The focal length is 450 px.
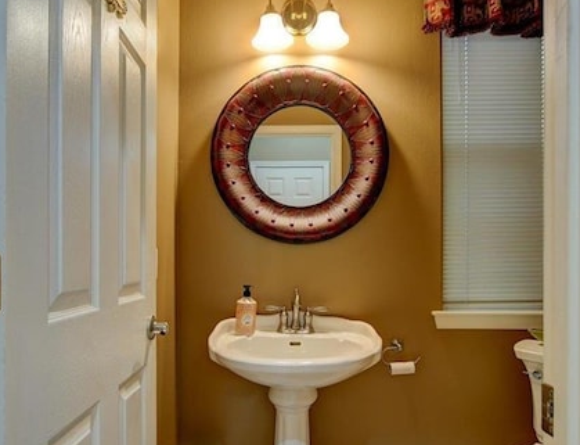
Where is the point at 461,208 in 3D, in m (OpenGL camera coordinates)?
(0.73, 0.05, -1.94)

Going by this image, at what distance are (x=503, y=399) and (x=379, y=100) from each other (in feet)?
4.52

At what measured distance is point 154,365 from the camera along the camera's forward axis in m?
1.19

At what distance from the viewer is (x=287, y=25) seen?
196 cm

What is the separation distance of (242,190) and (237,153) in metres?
0.16

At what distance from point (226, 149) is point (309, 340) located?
86cm

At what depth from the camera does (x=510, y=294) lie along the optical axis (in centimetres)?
190

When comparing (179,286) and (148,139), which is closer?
(148,139)

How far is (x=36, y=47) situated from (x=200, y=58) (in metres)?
1.39

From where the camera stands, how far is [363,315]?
1.87 metres

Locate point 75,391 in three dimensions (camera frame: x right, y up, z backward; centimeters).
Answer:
(-38, -30, -75)

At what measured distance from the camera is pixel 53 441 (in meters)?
0.68

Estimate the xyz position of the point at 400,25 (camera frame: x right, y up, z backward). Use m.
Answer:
(0.47, 0.83, -2.01)

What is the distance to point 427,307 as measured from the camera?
6.21ft

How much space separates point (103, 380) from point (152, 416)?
1.22ft

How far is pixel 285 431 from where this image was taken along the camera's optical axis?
1.60 metres

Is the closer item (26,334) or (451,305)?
(26,334)

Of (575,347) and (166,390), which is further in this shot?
(166,390)

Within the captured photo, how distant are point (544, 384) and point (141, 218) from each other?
0.94 meters

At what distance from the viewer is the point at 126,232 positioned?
40.1 inches

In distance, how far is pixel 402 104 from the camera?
1972 mm

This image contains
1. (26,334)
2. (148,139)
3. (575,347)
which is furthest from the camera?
(148,139)

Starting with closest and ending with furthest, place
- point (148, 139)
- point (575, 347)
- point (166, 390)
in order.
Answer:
point (575, 347) → point (148, 139) → point (166, 390)
